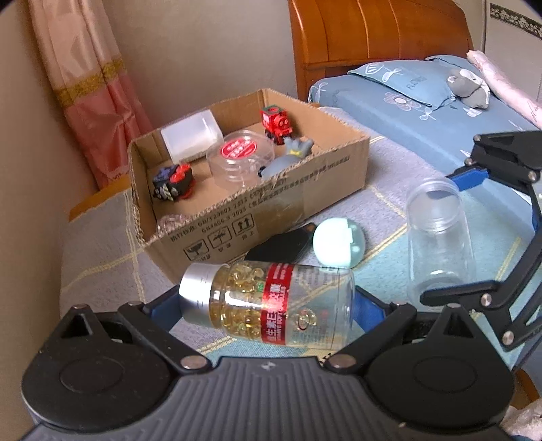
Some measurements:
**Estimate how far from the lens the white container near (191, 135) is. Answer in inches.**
13.5

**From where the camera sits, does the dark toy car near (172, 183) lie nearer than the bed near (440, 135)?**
yes

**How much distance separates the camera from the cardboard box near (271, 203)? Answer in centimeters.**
23.1

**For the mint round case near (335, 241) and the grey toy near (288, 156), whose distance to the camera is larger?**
grey toy

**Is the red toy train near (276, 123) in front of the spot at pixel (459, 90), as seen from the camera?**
yes

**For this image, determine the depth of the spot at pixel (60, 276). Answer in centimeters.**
33.4

